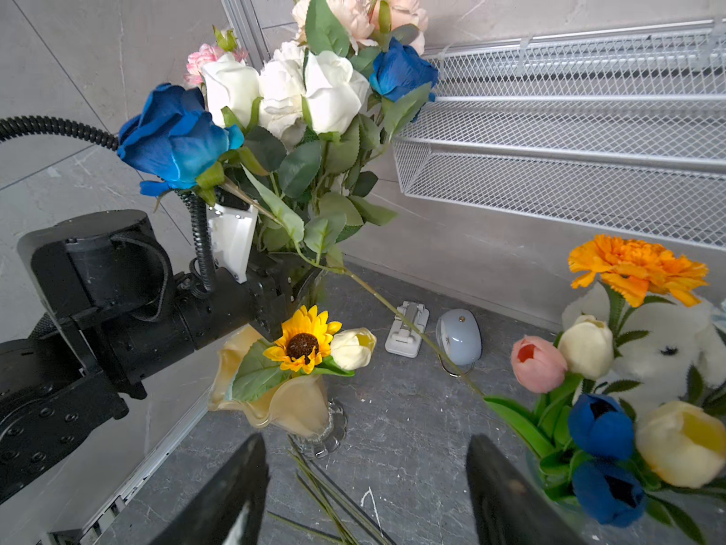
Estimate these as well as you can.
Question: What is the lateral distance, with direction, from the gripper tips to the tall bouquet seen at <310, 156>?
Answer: 45 mm left.

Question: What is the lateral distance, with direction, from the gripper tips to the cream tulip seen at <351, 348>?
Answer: 19 mm left.

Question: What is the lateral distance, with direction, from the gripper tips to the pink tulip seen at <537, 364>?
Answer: 114 mm right.

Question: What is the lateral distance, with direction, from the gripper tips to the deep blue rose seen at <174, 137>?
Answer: 111 mm left.

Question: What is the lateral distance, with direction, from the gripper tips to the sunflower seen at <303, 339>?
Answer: 74 mm left.

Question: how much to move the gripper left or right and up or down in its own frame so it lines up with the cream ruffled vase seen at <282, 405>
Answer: 100 mm left / 185 mm down.

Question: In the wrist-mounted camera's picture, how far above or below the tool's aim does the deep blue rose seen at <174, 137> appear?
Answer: 75 mm up.

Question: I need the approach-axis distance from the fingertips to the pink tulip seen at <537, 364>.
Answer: 101 mm.

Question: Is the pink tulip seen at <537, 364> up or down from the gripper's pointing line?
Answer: Down.

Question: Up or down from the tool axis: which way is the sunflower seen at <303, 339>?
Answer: Down.

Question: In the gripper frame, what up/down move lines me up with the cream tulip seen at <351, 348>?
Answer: 87 mm down.

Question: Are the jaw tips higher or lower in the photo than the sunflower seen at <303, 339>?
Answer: Lower.

